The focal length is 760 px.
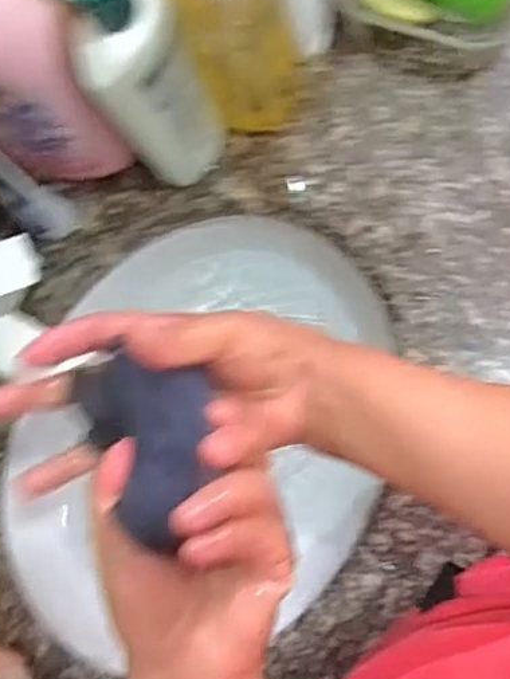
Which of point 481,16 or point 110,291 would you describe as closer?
point 481,16

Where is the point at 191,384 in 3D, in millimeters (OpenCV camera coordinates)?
(-30, 22, 375)

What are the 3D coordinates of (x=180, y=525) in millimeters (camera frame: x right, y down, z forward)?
(-30, 77, 323)

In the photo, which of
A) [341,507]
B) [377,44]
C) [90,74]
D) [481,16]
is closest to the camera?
[90,74]

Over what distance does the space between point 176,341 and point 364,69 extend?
0.332 metres

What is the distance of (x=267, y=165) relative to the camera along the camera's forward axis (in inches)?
23.35

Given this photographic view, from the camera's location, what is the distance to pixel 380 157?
1.906ft

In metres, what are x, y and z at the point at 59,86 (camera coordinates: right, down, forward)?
(-0.120, -0.157, 0.483)

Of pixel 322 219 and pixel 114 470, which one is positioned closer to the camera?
pixel 114 470

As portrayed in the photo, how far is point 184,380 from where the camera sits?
37.3 cm

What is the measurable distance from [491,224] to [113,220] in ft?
0.972

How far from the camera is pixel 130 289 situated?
2.260 feet

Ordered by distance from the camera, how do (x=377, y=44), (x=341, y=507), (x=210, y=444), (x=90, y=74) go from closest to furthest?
(x=210, y=444), (x=90, y=74), (x=377, y=44), (x=341, y=507)

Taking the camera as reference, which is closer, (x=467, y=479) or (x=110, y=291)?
(x=467, y=479)

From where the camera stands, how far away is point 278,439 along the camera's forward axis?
405mm

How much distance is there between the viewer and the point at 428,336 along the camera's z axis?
1.786 feet

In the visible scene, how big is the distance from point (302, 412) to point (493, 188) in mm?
265

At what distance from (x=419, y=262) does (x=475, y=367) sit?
3.57 inches

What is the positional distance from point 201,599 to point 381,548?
0.212 m

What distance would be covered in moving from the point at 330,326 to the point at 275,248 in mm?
88

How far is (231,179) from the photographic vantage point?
598 mm

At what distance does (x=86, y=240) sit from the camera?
0.610m

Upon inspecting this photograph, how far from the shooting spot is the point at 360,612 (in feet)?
1.731
